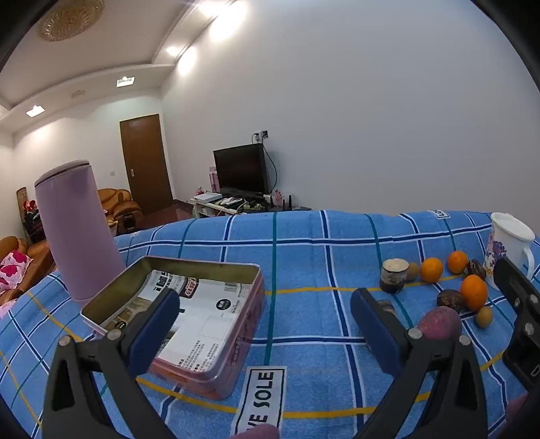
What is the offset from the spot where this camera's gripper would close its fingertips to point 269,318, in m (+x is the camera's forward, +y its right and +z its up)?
(0.092, 0.006, -0.065)

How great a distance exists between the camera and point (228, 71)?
1.730 m

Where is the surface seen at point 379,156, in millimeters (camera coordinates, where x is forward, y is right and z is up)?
(1061, 701, 455)

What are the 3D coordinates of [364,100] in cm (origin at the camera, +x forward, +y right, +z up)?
(97.6, 61.6, 80.1)

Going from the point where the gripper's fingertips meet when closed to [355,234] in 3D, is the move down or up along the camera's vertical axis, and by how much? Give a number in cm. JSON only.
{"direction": "up", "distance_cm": 2.9}

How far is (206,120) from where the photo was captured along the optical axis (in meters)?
2.350

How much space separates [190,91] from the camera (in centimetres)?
241.5

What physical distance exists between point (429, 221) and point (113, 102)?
4.960 metres

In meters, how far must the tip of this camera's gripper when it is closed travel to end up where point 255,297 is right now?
0.085

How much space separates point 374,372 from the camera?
129 mm

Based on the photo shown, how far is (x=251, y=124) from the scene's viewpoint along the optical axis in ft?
5.855

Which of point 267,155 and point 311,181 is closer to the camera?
point 311,181

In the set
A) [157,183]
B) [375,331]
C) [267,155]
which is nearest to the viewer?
[375,331]

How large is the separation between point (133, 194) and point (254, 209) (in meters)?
3.319

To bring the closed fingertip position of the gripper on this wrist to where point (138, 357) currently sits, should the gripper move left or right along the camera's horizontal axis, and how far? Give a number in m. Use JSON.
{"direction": "left", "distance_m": 0.047}

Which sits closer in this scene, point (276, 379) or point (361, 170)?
point (276, 379)

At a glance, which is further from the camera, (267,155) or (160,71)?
(160,71)

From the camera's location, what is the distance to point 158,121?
3574mm

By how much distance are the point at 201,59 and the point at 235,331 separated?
3115 millimetres

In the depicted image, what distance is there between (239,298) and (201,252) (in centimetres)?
10.9

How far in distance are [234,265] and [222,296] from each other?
48 millimetres

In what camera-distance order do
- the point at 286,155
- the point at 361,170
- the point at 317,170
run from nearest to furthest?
the point at 361,170
the point at 317,170
the point at 286,155

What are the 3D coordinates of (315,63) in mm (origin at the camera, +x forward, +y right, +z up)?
(1076, 364, 1189)

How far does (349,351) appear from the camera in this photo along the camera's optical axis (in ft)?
0.515

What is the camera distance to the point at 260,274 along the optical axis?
231mm

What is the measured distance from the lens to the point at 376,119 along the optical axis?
972 millimetres

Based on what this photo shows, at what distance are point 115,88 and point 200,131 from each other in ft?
8.265
